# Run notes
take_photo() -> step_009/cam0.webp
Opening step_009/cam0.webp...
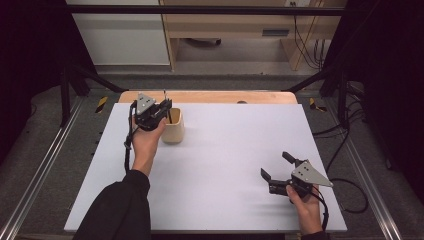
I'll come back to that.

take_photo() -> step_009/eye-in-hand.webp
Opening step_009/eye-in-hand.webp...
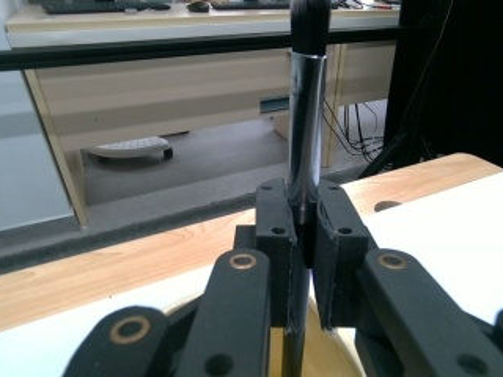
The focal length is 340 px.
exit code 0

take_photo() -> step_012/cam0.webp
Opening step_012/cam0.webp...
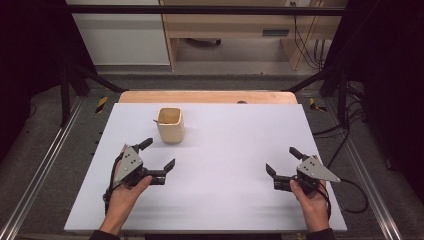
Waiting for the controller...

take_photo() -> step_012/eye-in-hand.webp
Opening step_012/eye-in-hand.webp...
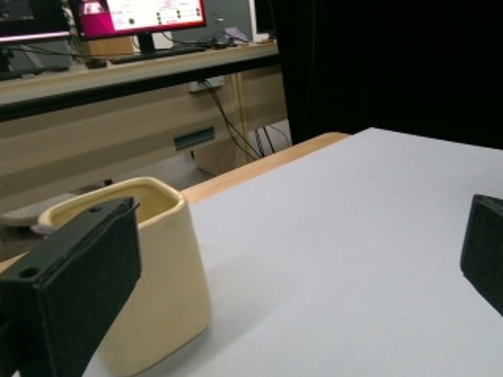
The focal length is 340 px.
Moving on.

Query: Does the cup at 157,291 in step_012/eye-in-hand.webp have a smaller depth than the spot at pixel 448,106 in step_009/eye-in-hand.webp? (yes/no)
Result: Yes.
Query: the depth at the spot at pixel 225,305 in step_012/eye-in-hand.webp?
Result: Approximately 28.5cm.
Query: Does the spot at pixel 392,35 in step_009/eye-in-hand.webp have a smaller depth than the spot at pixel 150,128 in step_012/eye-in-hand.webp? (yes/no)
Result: Yes.
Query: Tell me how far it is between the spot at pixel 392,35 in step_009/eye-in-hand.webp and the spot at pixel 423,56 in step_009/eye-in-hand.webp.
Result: Approximately 20.1cm.
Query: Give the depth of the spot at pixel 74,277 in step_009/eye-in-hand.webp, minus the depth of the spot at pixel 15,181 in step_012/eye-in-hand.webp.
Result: -88.4cm.
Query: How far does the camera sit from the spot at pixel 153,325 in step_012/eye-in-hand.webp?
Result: Approximately 22.5cm.
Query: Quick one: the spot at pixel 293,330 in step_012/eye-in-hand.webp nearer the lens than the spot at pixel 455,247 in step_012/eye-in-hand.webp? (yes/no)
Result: Yes.
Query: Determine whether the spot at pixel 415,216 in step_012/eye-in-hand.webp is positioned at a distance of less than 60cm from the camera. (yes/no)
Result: Yes.
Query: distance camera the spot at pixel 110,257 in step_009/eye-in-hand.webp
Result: Approximately 37.4cm.
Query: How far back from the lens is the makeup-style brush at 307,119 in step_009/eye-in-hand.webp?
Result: Approximately 8.4cm.
